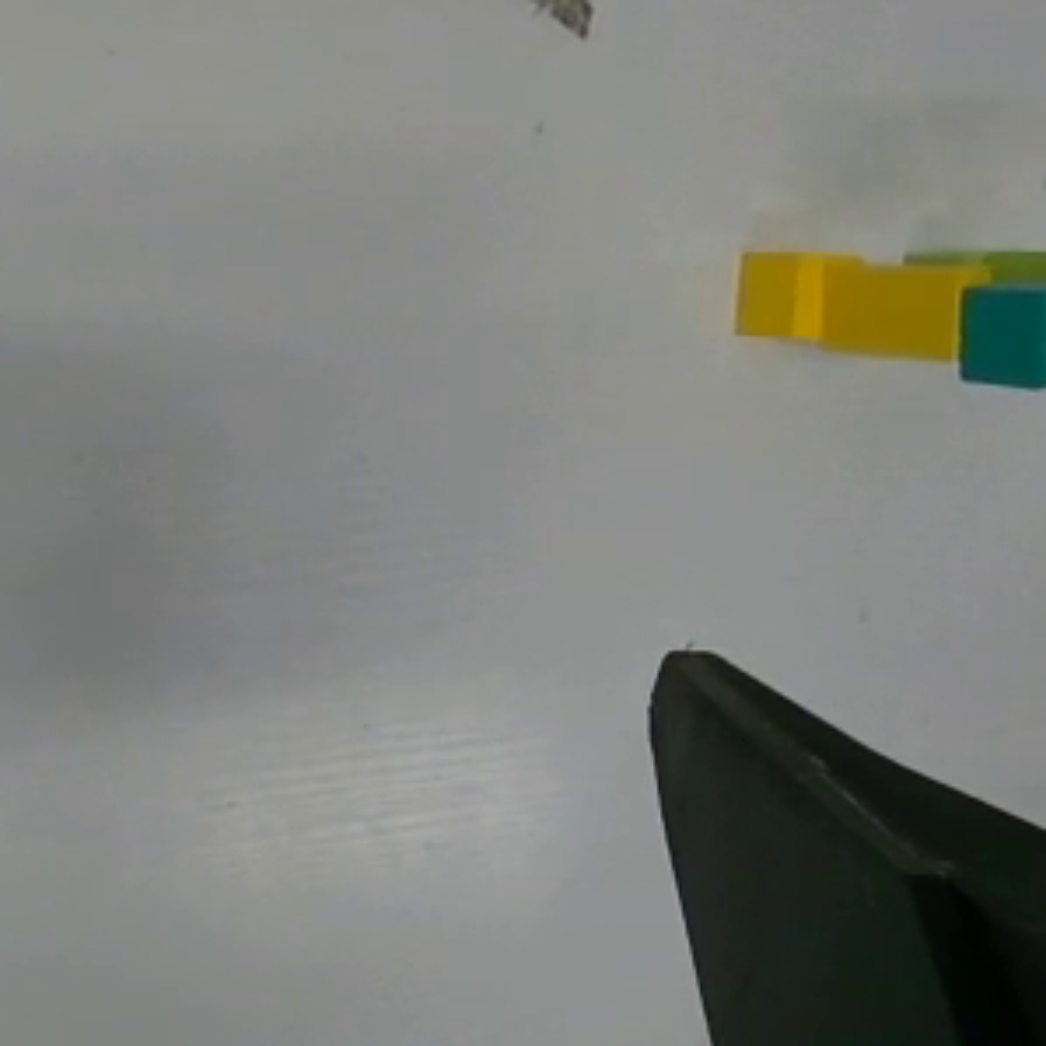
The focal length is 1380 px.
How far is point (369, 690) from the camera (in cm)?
38.7
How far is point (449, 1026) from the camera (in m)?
0.418
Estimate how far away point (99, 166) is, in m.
0.332
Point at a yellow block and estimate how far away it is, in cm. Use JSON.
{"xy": [883, 309], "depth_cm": 38.1}
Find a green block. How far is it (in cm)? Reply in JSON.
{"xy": [1023, 330], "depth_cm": 34.0}
